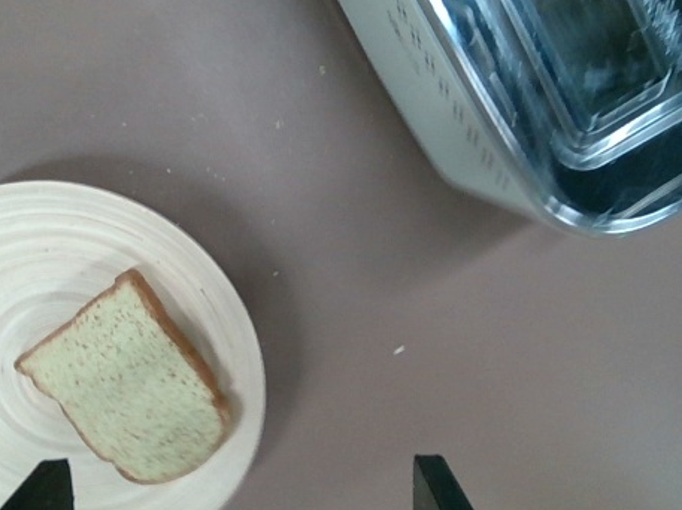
Which side border of the image, right or left, has less space between it and the bread at x=133, y=385? Answer: Left.
With the camera's leftward direction counted as positive, is the sideways correction the gripper needs to line up with the bread at x=133, y=385 positive or negative? Answer: Positive.
